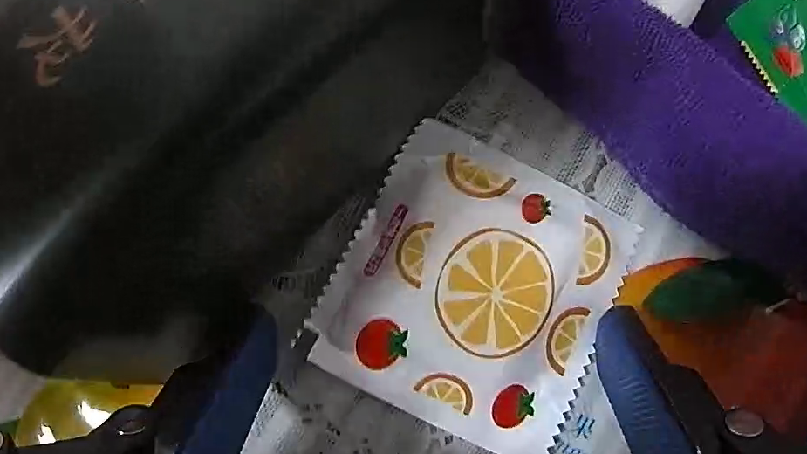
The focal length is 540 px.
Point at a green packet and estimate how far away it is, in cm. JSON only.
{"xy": [795, 23], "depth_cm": 12.8}
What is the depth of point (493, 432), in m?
0.110
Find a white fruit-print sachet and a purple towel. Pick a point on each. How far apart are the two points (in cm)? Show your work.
White fruit-print sachet: pixel (475, 283), depth ≈ 12.1 cm
Purple towel: pixel (673, 98), depth ≈ 10.6 cm
Gap across the image ≈ 5.9 cm
Depth gap = 12.1 − 10.6 = 1.5 cm
Total distance = √(gap across the image² + depth gap²) = √(5.9² + 1.5²) = 6.1 cm
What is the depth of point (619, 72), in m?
0.112
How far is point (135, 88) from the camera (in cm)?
7.2
